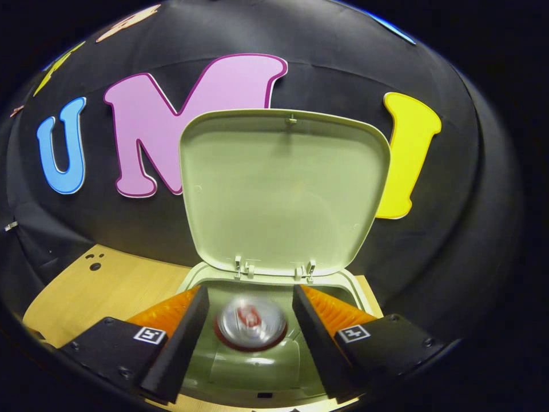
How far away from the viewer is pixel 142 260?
51.6 cm

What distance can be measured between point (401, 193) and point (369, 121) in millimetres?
178

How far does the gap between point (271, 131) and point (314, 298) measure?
0.148 meters

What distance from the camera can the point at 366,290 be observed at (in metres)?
0.456

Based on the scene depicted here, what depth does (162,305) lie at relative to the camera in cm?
9.0

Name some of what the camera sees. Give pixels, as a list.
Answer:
- bin [249,365]

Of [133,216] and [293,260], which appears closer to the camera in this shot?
[293,260]

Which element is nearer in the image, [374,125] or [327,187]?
[327,187]

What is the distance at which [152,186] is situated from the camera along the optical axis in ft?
0.990

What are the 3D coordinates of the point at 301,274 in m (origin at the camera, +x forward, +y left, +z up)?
(0.195, -0.033, -0.087)

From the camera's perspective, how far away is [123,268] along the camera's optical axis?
1.496ft

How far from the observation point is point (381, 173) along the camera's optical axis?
0.148 meters

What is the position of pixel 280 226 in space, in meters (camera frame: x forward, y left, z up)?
(0.176, -0.006, -0.022)

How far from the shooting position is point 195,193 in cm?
15.7

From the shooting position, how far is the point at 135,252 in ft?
1.551

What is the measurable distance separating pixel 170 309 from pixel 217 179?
12.3cm

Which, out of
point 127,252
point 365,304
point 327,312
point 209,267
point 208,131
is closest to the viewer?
point 327,312

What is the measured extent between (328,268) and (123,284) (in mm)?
604
